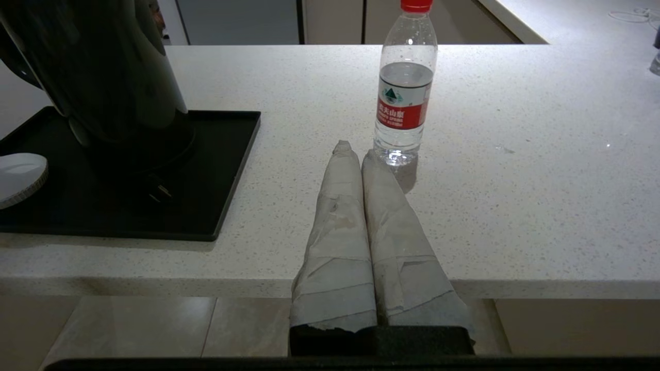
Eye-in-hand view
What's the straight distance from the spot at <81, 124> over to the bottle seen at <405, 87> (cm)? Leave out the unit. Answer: 37.1
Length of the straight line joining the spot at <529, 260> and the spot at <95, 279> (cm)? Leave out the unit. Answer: 45.2
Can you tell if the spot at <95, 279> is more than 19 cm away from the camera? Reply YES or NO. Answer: YES
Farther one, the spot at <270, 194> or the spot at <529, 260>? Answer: spot at <270, 194>
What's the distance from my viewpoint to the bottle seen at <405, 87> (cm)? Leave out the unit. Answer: 36.9
